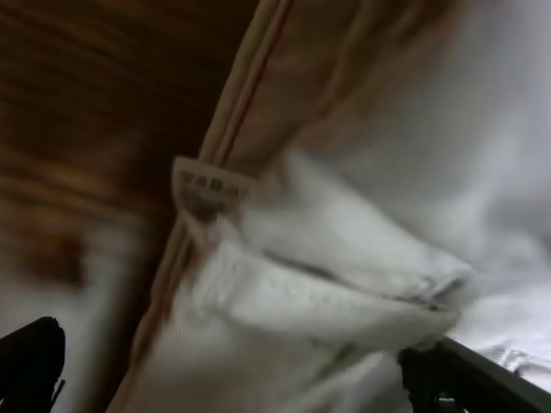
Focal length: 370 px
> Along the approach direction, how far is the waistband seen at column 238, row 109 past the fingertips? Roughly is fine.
1 inch
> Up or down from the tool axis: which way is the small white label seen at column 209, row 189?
up
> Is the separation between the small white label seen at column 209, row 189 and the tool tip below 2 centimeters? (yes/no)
no
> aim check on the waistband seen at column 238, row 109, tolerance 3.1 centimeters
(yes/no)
no
